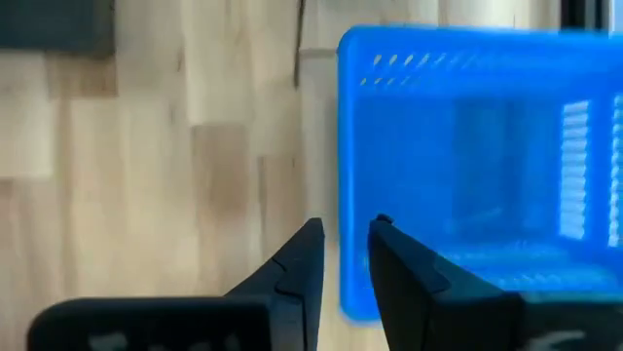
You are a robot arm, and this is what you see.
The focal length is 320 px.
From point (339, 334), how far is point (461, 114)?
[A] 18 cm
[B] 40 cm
A

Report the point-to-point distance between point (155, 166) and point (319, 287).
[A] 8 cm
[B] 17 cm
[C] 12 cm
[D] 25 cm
B

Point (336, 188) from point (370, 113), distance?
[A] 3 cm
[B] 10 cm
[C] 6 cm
C

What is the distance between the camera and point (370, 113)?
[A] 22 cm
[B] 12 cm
A

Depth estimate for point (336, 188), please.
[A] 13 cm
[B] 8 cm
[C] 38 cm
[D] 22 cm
D

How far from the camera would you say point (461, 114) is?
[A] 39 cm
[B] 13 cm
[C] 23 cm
C

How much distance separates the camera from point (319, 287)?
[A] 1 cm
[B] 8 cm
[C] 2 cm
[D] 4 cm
B

